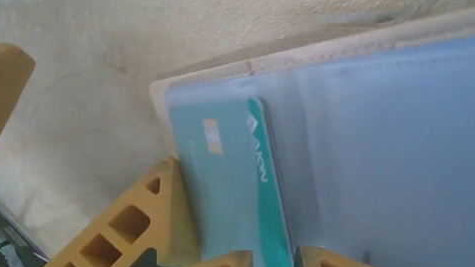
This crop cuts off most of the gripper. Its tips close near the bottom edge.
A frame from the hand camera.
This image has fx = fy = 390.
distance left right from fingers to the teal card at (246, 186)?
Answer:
Left: 0.009 meters.
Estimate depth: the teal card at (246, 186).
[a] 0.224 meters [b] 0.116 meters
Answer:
[b] 0.116 meters
